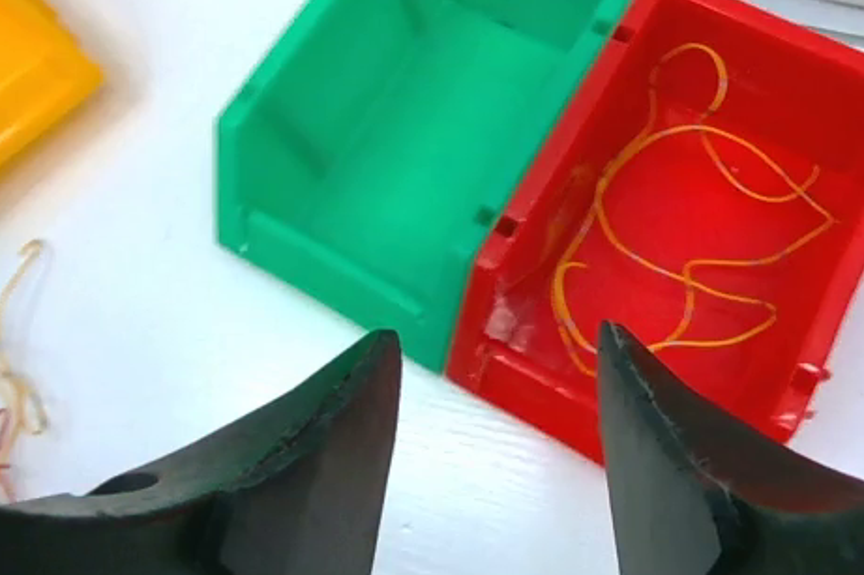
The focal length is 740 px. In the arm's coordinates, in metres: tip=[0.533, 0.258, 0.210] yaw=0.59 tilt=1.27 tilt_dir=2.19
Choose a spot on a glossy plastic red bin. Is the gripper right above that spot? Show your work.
Glossy plastic red bin: at (821, 120)
Spot straight below the gripper: (554, 456)
Gap right in the image: about 0.116 m
Gap up in the image: about 0.125 m
Image right, in the arm's axes = (cos(yaw), sin(yaw)) = (cos(0.59), sin(0.59)) = (0.831, 0.556)
Image up, in the arm's axes = (-sin(yaw), cos(yaw)) = (-0.556, 0.831)
Move = gap right * image right + gap up * image up = 0.116 * (0.831, 0.556) + 0.125 * (-0.556, 0.831) = (0.027, 0.168) m
New position = tip + move = (0.533, 0.258) + (0.027, 0.168) = (0.560, 0.426) m
Length of the move = sqrt(0.027^2 + 0.168^2) = 0.170 m
Lined up (within 0.02 m)? 0.170 >= 0.02, so no
